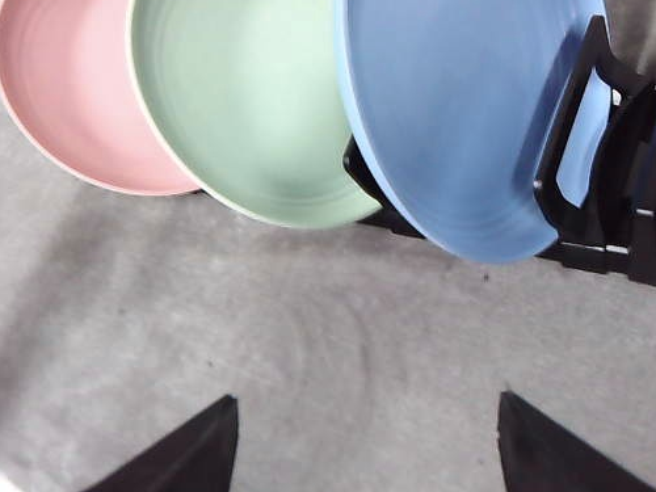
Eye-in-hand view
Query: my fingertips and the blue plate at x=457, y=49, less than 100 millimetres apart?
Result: Nope.
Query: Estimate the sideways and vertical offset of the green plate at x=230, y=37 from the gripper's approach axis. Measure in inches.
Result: 3.3 left, 2.9 up
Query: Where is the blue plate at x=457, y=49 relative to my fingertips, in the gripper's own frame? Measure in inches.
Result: 1.8 right, 2.7 up, 8.3 forward
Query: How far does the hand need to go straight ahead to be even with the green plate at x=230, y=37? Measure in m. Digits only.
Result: 0.291
